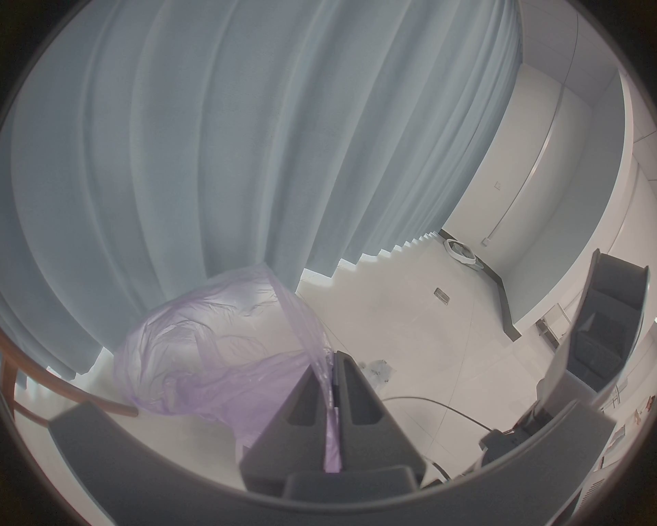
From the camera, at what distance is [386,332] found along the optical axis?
0.70m

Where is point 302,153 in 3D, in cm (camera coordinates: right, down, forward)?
(-5.4, -23.3, 33.6)

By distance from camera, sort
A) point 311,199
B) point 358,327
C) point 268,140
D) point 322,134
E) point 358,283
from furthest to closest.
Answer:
1. point 358,283
2. point 358,327
3. point 311,199
4. point 322,134
5. point 268,140

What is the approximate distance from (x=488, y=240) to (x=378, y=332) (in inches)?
79.79

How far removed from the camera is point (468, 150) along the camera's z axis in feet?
3.03

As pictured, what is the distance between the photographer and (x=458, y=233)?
1849 millimetres

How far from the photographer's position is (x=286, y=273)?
55.4 centimetres

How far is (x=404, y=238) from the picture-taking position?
1.20m

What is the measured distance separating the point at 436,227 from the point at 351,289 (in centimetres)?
153.4

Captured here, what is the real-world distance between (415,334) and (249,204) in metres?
0.81

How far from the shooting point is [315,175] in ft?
1.22

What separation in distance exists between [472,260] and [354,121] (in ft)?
6.62

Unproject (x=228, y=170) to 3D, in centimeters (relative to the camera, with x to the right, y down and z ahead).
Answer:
(-16.5, -15.4, 24.9)

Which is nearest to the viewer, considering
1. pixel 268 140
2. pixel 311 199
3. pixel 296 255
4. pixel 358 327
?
pixel 268 140

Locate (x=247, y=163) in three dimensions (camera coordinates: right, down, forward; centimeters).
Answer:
(-13.1, -16.4, 25.0)

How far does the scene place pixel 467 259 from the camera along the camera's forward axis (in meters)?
1.60

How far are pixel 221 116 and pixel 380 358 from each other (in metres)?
0.79

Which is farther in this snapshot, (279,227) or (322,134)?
(279,227)

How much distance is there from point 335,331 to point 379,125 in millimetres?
688

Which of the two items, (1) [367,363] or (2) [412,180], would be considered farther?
(2) [412,180]

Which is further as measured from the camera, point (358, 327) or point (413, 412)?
point (358, 327)

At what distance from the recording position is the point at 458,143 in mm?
755

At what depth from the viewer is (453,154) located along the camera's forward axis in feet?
2.65
